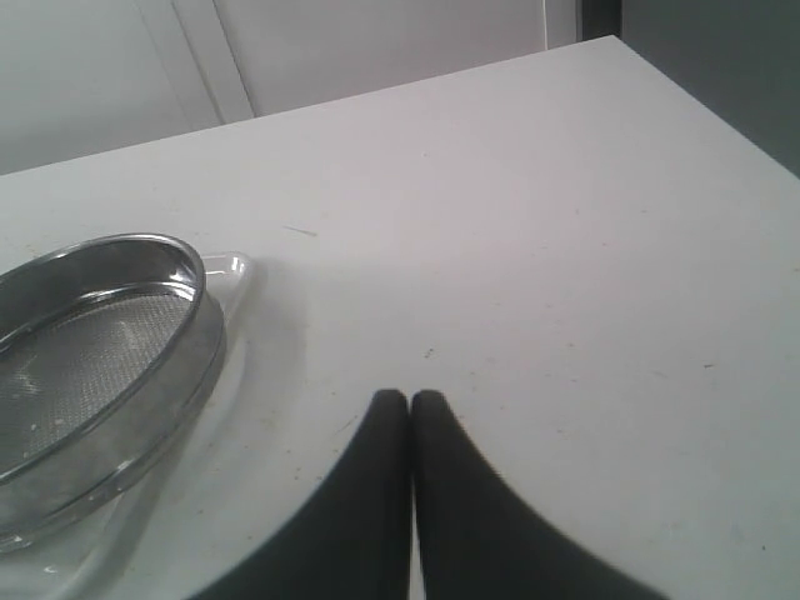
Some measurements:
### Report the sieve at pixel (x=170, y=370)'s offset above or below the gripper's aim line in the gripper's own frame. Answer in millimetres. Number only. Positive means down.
77

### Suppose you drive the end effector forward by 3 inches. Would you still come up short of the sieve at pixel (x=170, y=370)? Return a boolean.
true

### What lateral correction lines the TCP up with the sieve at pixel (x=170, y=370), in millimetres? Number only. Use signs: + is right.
-112

